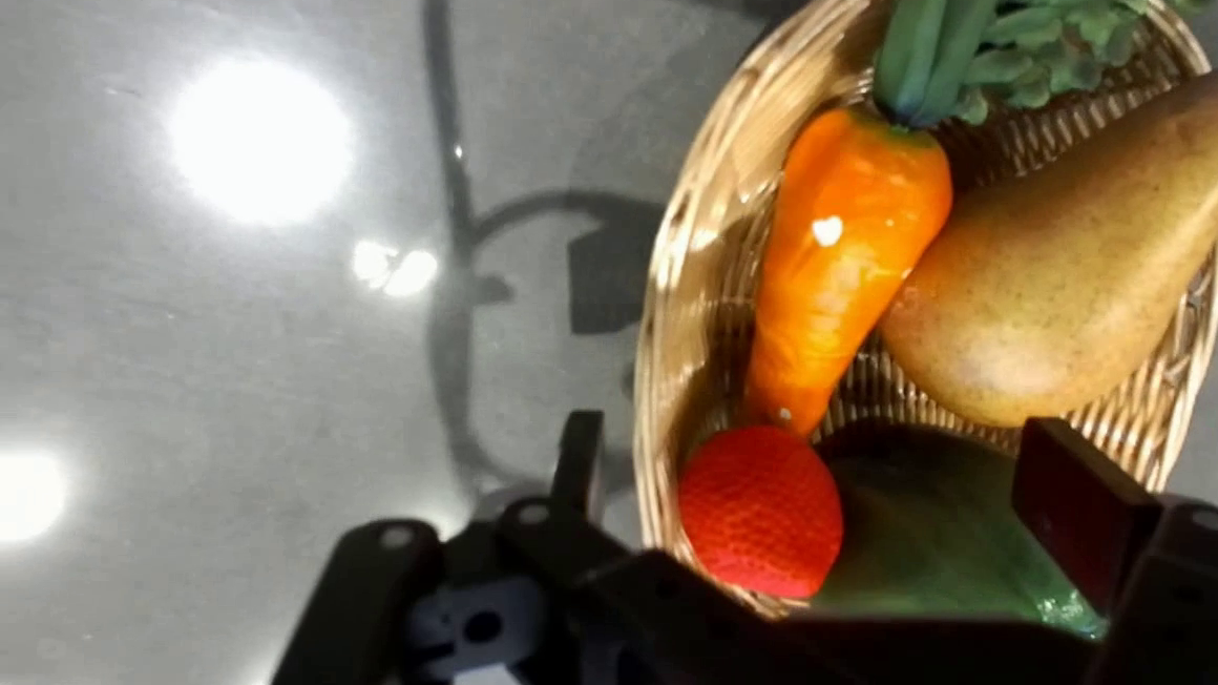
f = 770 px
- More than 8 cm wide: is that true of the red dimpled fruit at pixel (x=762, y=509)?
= no
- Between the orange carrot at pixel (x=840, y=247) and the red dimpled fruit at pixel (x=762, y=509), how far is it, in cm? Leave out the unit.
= 6.7
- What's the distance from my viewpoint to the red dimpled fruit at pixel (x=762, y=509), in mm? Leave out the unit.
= 192
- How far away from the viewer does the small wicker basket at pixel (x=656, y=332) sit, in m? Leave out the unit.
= 0.176
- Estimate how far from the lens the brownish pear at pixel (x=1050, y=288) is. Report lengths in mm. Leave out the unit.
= 188
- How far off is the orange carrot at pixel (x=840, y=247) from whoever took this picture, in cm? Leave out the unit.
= 18.8
